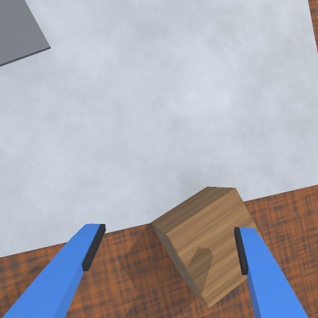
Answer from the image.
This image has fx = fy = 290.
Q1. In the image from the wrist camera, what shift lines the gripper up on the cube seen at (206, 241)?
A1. 0.8 in right, then 0.9 in down

